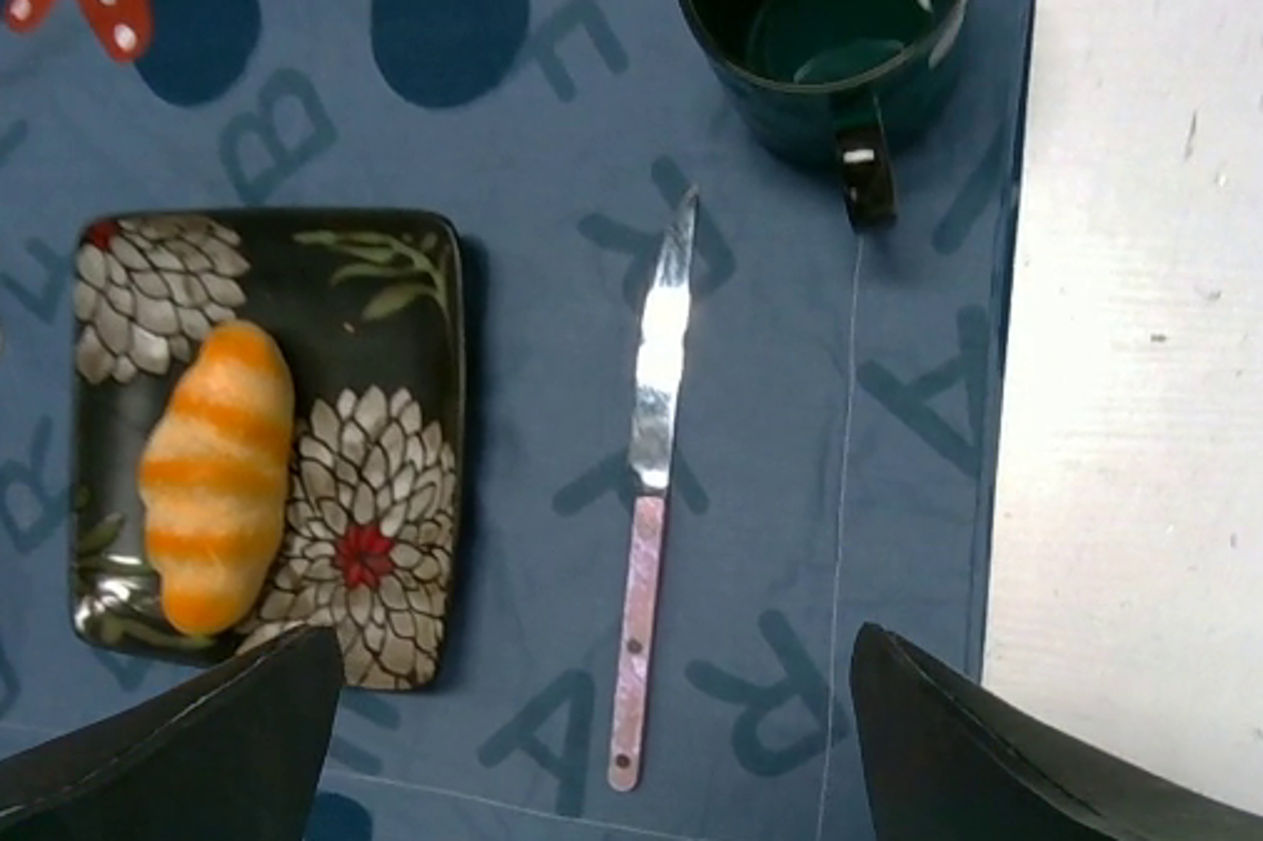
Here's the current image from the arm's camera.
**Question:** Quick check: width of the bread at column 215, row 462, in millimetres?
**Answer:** 58 mm

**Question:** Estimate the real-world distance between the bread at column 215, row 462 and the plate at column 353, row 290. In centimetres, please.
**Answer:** 9.0 cm

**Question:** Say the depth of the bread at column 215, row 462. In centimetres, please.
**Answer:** 39.4 cm

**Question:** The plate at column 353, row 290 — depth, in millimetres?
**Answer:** 403 mm

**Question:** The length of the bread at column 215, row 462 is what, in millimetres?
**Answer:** 131 mm

